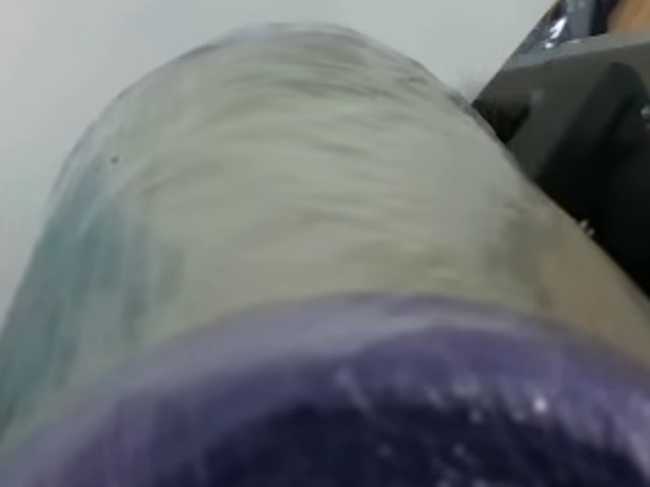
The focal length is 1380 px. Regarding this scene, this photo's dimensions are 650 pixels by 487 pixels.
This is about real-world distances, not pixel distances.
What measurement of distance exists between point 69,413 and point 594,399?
0.093 ft

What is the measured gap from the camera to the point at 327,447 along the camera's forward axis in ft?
0.238

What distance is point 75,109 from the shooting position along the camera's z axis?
1.306ft

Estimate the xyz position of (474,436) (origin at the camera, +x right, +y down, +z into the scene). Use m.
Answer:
(0.008, 0.010, 0.074)

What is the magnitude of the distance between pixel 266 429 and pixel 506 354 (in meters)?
0.013

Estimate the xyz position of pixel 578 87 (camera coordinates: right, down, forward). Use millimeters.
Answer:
(90, -56, 491)

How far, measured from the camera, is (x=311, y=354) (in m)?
0.073

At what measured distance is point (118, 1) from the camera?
0.411 meters

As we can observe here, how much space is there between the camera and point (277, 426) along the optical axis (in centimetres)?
7.2

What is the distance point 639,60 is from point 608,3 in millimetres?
189

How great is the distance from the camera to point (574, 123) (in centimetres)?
47.1

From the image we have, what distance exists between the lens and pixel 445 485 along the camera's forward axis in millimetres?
74

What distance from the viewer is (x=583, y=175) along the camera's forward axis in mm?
467

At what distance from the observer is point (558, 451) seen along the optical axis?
74 millimetres

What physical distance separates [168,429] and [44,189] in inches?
12.77

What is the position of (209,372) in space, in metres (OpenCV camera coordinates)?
(-0.006, 0.007, 0.073)
